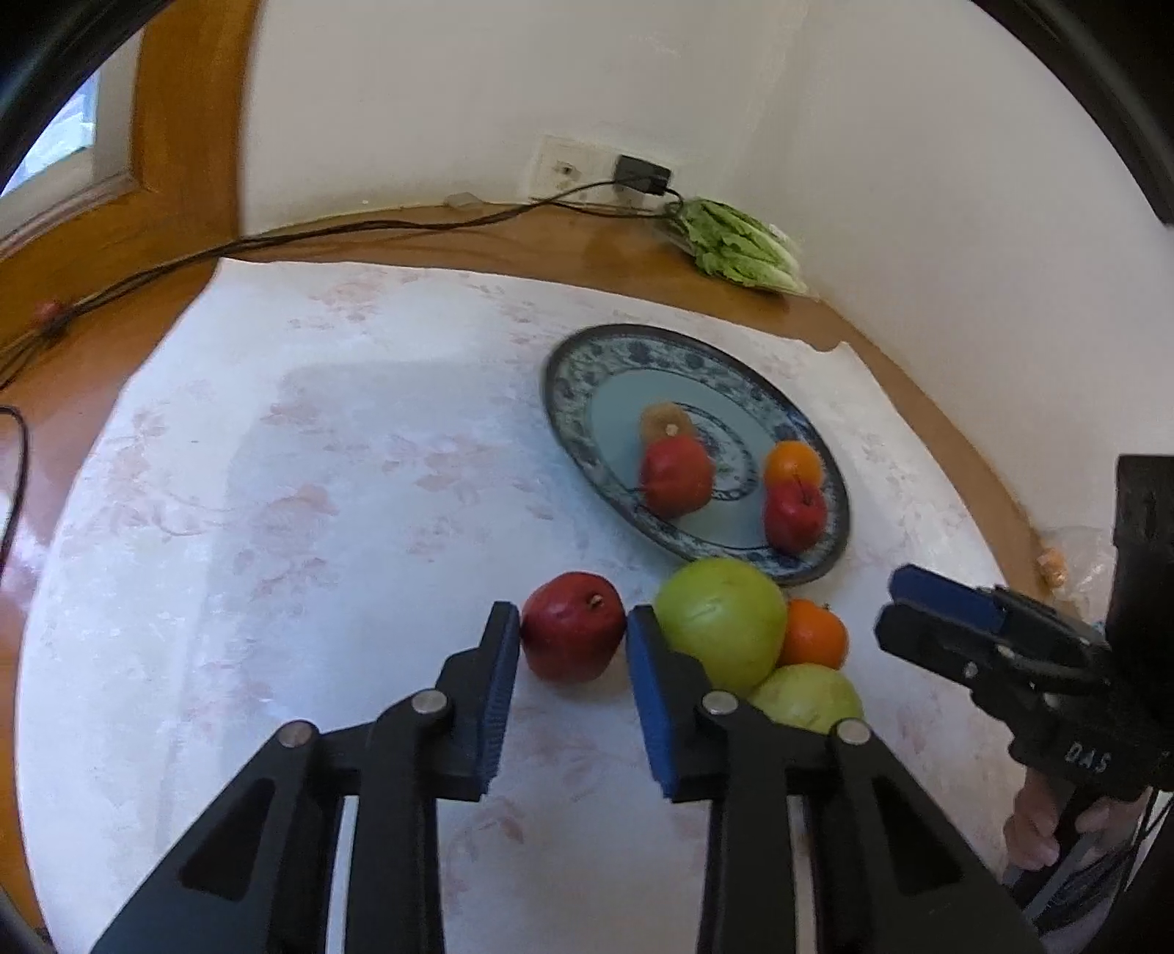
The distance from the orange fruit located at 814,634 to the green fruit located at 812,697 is 0.04 m.
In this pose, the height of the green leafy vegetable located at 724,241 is 0.07 m.
